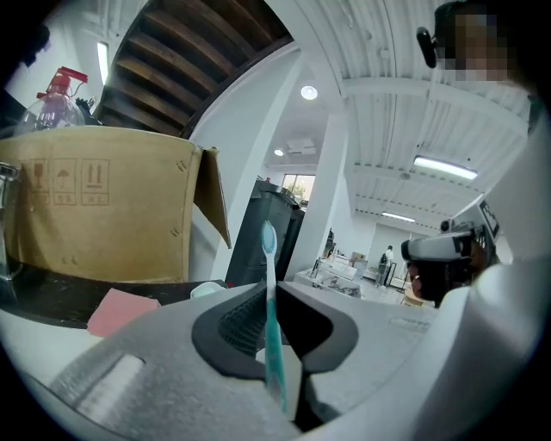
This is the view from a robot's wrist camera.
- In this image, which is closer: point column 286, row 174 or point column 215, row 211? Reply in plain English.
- Of point column 215, row 211 and point column 286, row 174, the one nearer the lens is point column 215, row 211.
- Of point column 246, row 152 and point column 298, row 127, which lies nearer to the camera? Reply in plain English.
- The nearer to the camera, of point column 246, row 152 and point column 298, row 127, is point column 246, row 152.
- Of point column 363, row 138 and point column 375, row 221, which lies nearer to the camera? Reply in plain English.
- In the depth comparison of point column 363, row 138 and point column 375, row 221, the closer one is point column 363, row 138.
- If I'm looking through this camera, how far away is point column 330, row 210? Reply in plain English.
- The distance between the lens and point column 330, row 210 is 1.16 m.
